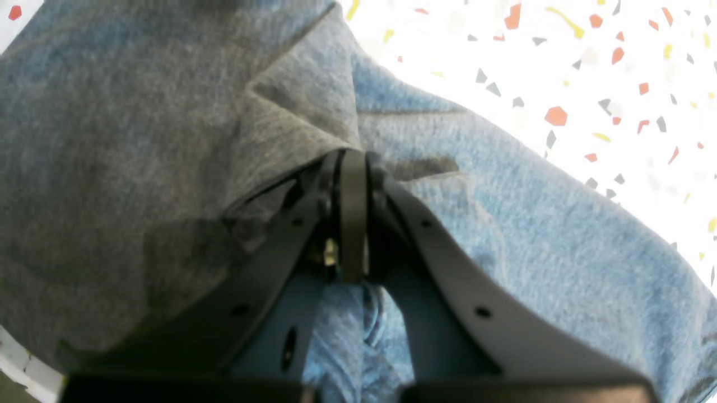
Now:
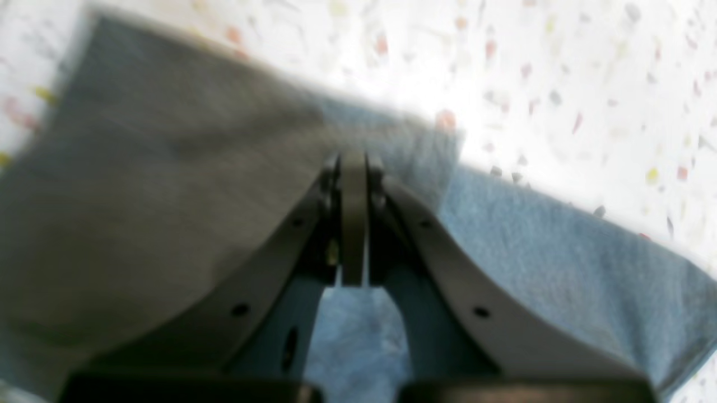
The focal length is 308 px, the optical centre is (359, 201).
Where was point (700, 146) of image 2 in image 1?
out of view
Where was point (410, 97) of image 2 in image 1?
[536, 86]
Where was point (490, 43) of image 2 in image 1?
[622, 55]
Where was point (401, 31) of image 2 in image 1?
[543, 15]
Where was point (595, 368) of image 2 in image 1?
on the gripper
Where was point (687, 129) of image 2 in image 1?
out of view
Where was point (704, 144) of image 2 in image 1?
out of view
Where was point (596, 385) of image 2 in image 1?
on the gripper
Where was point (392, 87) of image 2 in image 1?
[521, 70]
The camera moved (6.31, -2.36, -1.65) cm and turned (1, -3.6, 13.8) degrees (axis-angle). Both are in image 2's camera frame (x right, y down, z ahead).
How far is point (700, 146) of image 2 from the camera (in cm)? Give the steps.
Same point in image 1: out of view, so can't triangulate
Estimated depth ≈ 20.6 cm
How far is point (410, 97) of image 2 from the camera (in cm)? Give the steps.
Same point in image 1: (536, 86)
Lens distortion: small
With the camera's turn undone = (536, 86) rotated by (-1, 3.6, -13.8) degrees = (528, 46)
Disparity in x = 528 - 410 = 118 px
Pixels from centre = 528 - 359 = 169 px
Depth = (focal length * move right - pixels from centre * move ahead) / disparity = (308 * 6.31 - 169 * (-1.65)) / 118 = (1943.48 - (-278.85)) / 118 = 2222.33 / 118 = 18.8 cm
